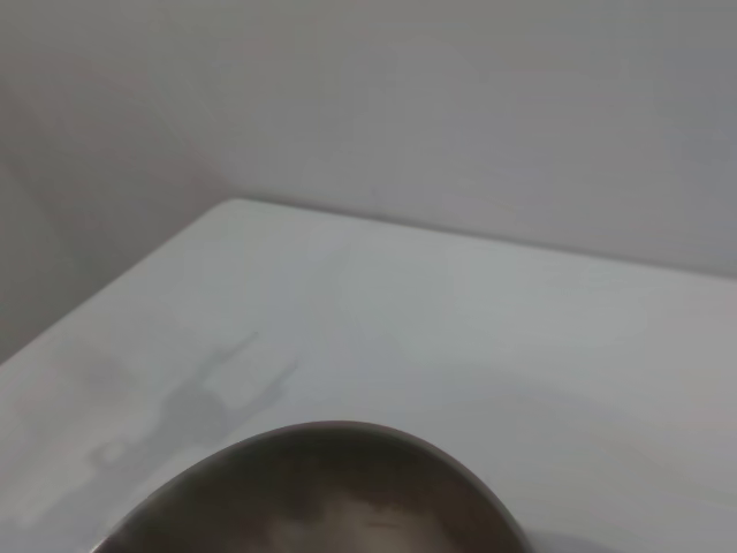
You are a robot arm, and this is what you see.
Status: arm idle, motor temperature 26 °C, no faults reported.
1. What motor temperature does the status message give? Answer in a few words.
26 °C
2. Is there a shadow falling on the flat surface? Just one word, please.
Yes
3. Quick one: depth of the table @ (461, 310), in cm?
48.8 cm
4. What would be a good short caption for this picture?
Dark rounded object on white table
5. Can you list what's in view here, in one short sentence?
A dark, round-rimmed object, a white surface with shadows on it, and pale walls are in view.
